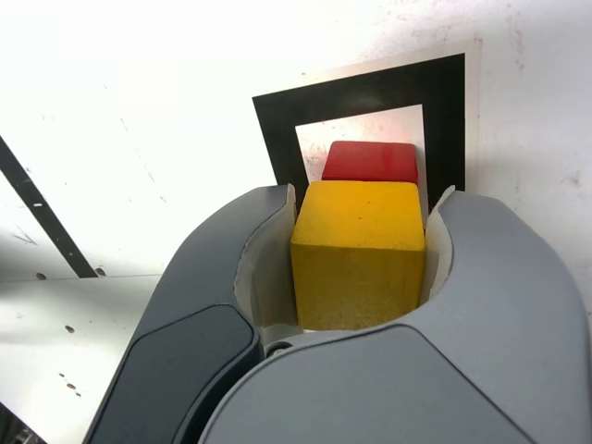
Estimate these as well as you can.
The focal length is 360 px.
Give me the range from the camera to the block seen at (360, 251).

10.6cm

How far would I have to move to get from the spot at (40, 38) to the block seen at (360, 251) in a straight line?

19.9cm

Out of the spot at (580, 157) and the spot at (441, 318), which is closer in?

the spot at (441, 318)

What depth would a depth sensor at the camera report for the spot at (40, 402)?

45.5cm

